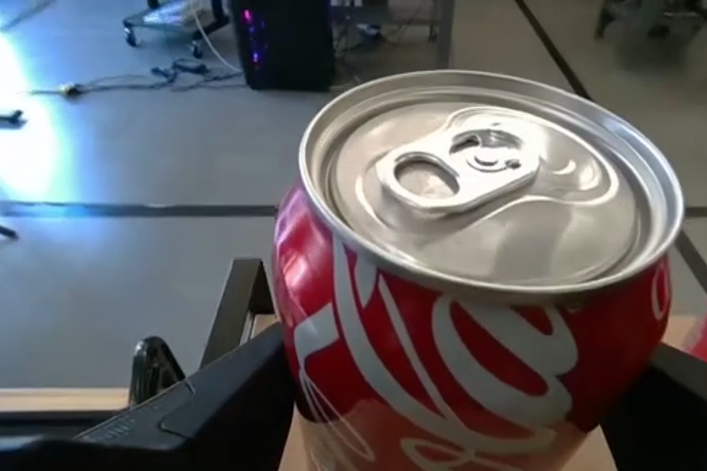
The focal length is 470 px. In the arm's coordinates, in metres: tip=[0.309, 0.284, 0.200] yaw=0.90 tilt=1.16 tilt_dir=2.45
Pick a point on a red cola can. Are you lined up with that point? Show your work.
Red cola can: at (477, 289)
Spot straight below the gripper: (437, 345)
Offset right in the picture ≈ 0.000 m
Offset up in the picture ≈ -0.021 m, ignoring height (the point only appears above the landing spot because of the viewpoint)
Picture right, in the arm's axes = (cos(yaw), sin(yaw)) = (cos(0.90), sin(0.90)) = (0.622, 0.783)
Picture up, in the arm's axes = (-sin(yaw), cos(yaw)) = (-0.783, 0.622)
Move = offset right × picture right + offset up × picture up = 0.000 × (0.622, 0.783) + (-0.021) × (-0.783, 0.622) = (0.016, -0.013) m
Goal = tip + move = (0.309, 0.284) + (0.016, -0.013) = (0.325, 0.271) m
Distance to move = √(0.016² + (-0.013)²) = 0.021 m
Lined up (within 0.02 m)? 0.021 ≥ 0.02, so no
